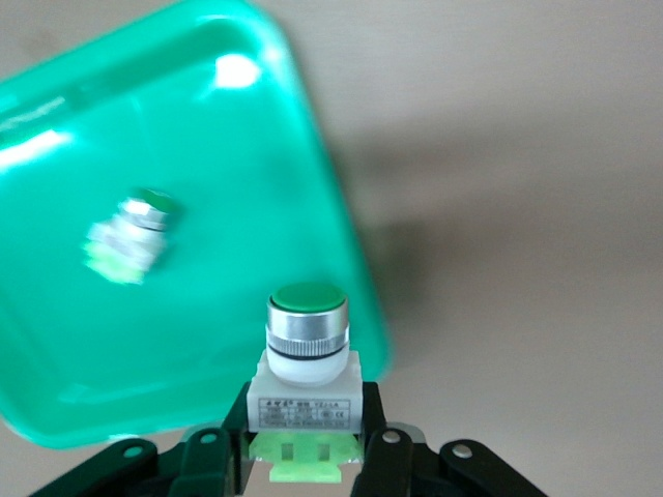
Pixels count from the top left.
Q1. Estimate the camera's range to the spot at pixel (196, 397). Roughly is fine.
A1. It's about 33 cm away.

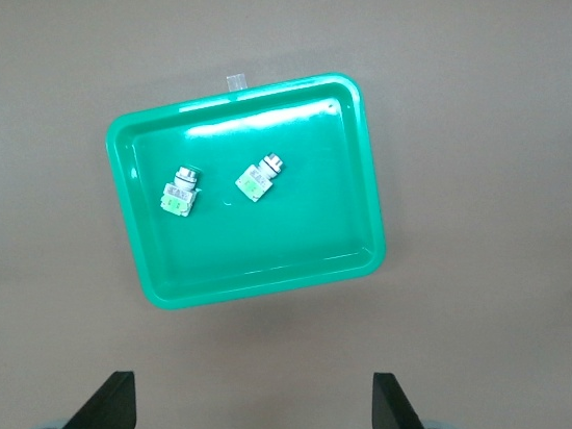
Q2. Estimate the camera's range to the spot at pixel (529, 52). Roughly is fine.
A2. It's about 52 cm away.

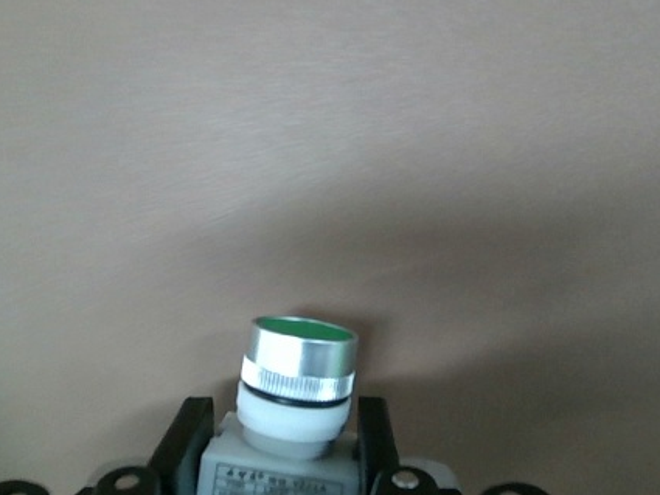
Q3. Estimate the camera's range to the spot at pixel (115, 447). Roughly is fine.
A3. It's about 18 cm away.

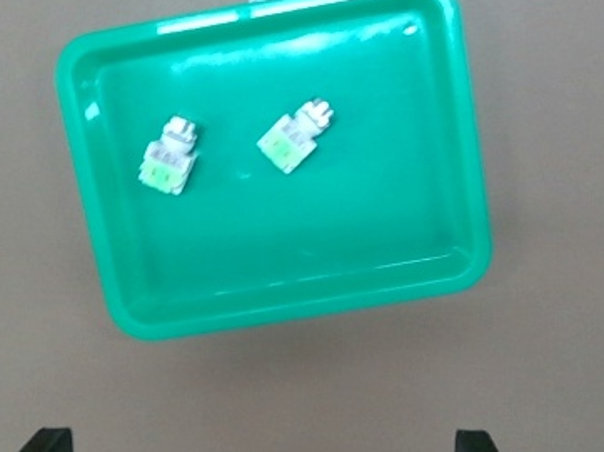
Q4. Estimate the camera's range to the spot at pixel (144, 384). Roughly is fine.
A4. It's about 61 cm away.

